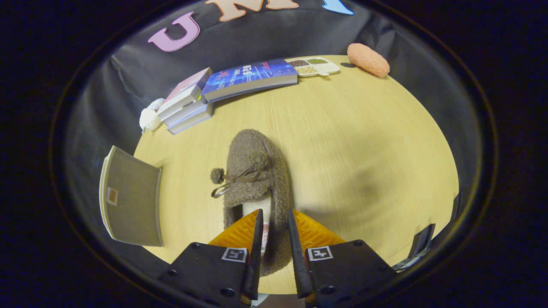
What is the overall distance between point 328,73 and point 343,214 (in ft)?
1.356

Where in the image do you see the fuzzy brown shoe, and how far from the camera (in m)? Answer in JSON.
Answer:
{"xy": [254, 171], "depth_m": 0.159}

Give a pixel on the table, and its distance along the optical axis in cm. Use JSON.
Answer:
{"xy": [364, 141], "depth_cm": 21.8}

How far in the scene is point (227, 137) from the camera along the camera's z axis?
0.968 feet

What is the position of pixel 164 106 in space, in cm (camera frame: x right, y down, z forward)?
(-35.5, -19.0, 30.1)

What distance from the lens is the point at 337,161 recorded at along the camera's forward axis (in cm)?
21.5

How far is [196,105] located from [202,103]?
20mm

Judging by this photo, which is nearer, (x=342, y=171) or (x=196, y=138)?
(x=342, y=171)

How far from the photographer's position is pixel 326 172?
21.1cm

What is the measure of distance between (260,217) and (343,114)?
0.866ft

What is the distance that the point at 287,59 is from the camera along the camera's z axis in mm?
439

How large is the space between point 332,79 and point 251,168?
0.374 m

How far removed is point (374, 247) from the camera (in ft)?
0.435

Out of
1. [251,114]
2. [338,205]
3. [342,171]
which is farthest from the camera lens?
[251,114]

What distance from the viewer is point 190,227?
0.714 feet

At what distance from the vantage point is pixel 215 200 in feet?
0.765

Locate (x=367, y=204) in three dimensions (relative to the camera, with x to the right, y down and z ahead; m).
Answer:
(0.135, 0.078, 0.171)

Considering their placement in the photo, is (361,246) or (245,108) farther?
(245,108)

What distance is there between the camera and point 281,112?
0.961 ft

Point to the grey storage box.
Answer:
[130, 201]
